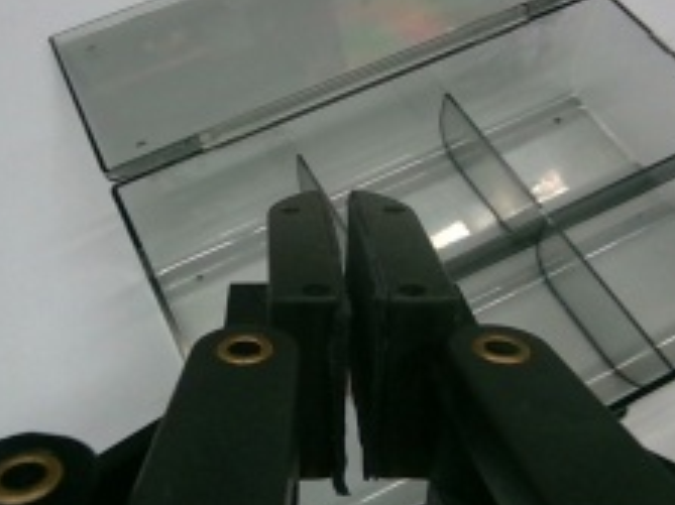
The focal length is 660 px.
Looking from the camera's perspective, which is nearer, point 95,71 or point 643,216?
point 643,216

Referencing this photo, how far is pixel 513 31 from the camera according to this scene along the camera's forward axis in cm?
23.3

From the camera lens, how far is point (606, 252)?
235mm

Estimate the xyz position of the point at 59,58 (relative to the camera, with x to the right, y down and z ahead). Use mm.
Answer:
(-118, -82, 273)

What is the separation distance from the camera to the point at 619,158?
0.841 feet

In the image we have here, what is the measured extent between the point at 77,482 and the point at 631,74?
0.775ft

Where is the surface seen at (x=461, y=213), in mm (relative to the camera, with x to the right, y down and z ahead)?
(44, -14, 241)

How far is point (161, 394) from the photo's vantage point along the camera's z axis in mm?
207

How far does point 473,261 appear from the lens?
0.740 ft

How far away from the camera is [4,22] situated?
295mm

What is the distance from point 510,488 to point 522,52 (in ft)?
0.70

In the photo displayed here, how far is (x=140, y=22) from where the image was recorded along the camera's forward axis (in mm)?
289

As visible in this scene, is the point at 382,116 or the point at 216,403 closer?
the point at 216,403

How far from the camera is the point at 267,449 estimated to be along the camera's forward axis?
0.06 m

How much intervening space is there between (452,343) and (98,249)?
185 millimetres

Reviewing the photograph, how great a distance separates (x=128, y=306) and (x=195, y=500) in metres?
0.18

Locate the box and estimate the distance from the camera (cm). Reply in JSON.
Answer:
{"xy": [494, 173], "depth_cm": 23.1}

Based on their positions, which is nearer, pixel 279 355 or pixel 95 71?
pixel 279 355
